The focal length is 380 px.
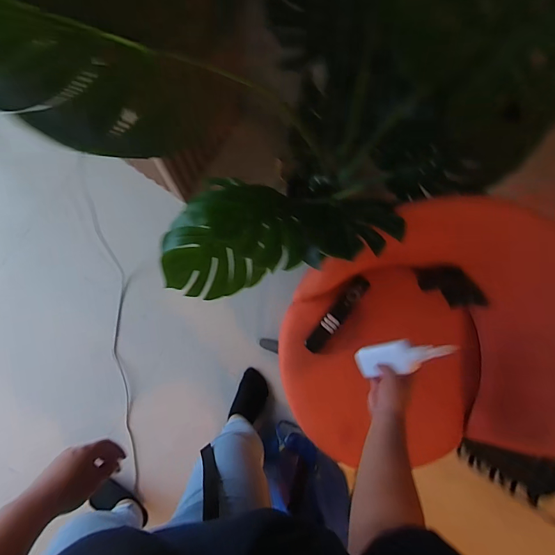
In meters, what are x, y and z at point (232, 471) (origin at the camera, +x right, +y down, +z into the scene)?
(-0.079, 0.339, 0.659)

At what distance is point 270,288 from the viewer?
123.9 cm

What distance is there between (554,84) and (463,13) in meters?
0.125

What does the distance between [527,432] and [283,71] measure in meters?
0.852

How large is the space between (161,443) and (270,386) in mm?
382

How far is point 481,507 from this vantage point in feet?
3.902

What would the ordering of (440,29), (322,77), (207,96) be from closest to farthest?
(440,29)
(322,77)
(207,96)

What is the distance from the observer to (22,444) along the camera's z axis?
1356 millimetres

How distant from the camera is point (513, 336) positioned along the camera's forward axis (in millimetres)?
745

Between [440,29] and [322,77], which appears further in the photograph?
[322,77]

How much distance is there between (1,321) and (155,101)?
48.54 inches

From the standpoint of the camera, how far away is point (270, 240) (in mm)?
597

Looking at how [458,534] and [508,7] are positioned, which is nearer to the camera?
[508,7]

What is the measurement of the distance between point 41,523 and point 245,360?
82.5 cm

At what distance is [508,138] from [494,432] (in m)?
0.643

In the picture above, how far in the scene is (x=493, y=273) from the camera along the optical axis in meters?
0.764

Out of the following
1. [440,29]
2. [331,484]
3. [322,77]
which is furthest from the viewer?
[331,484]

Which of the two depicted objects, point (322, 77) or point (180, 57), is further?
point (322, 77)

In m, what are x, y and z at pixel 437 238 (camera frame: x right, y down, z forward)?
(0.366, -0.090, 0.860)

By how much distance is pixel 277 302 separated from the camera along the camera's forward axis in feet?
4.073

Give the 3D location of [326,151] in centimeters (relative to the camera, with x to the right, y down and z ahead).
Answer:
(11.0, -28.3, 84.9)

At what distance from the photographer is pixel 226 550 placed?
0.313 metres

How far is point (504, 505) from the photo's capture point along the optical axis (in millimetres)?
1131
